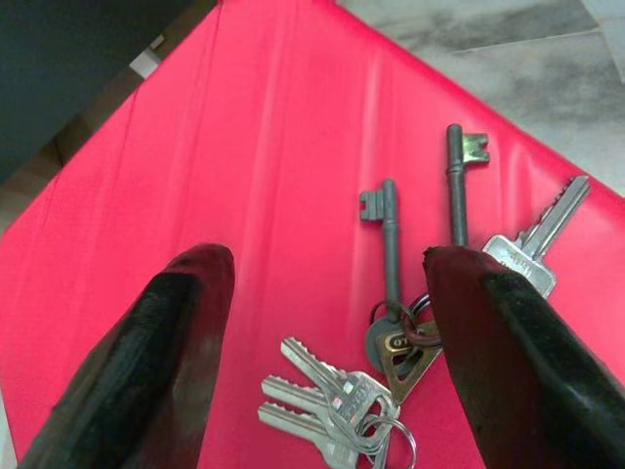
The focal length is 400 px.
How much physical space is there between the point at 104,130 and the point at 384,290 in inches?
6.73

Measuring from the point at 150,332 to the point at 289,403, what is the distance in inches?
3.57

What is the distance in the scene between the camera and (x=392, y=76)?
0.540ft

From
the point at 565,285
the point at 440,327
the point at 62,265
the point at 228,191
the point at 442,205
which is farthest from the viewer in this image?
the point at 62,265

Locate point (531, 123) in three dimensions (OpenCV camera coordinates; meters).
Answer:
(0.307, -0.151, 0.549)

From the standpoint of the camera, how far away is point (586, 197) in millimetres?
127

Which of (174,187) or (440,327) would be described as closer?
(440,327)

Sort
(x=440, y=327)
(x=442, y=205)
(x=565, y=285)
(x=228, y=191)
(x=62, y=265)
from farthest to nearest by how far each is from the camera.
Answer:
(x=62, y=265), (x=228, y=191), (x=442, y=205), (x=565, y=285), (x=440, y=327)

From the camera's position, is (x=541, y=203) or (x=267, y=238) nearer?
(x=541, y=203)

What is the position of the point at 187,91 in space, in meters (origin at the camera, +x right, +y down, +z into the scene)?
(-0.063, -0.070, 0.197)

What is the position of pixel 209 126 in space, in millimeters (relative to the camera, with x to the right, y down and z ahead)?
(-49, -50, 187)

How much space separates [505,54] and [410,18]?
0.589 ft

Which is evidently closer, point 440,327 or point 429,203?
point 440,327

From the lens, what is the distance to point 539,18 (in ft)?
1.91

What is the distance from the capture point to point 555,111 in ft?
1.77

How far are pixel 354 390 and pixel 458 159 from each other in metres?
0.09

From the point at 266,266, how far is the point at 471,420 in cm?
9.7

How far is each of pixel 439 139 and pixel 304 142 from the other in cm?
5.6

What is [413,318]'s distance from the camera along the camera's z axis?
12.4 centimetres

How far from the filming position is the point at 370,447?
12.3cm

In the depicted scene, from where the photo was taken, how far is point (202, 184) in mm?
180

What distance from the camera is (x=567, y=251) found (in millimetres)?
123

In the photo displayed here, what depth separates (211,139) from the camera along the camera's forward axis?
18.5 centimetres
